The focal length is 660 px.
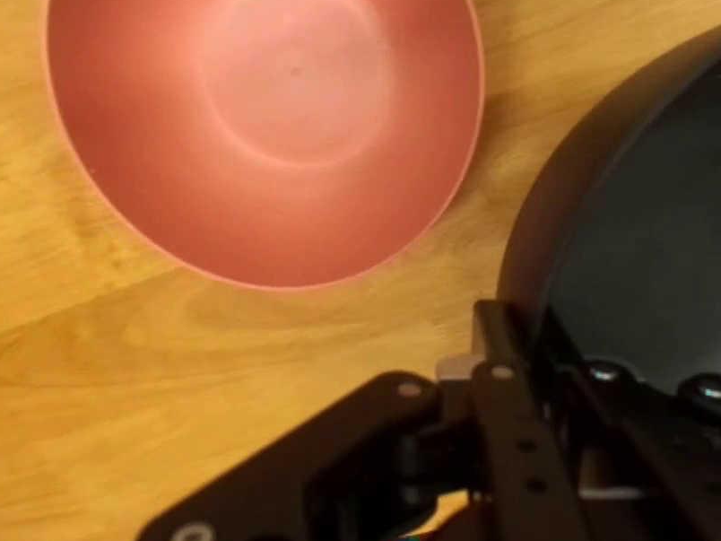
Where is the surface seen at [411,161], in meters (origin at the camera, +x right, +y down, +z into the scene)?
(0.023, -0.048, 0.292)

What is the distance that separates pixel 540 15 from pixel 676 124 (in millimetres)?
135

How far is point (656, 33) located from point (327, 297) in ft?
0.675

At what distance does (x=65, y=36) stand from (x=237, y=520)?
0.238 m

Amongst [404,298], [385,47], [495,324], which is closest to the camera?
[495,324]

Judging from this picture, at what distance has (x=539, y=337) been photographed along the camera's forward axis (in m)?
0.147

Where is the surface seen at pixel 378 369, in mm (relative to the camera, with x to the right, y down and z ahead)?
(11, 57, 377)

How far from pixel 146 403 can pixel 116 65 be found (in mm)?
209

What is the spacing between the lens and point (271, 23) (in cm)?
30.5

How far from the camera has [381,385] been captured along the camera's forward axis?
120 mm

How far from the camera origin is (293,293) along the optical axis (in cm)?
36.4

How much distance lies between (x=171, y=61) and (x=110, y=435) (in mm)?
242

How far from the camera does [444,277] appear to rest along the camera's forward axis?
1.145 feet

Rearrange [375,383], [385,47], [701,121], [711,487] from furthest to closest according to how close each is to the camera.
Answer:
[385,47] → [701,121] → [375,383] → [711,487]

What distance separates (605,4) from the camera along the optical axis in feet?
0.937

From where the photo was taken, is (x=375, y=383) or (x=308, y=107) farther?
(x=308, y=107)

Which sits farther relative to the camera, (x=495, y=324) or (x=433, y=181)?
(x=433, y=181)

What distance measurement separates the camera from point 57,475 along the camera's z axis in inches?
17.46

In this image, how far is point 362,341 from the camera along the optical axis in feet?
1.219

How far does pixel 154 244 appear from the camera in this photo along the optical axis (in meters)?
0.287

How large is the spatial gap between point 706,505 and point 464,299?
27.1 cm

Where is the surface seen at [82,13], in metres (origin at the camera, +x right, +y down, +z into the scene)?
(-0.110, -0.102, 0.267)
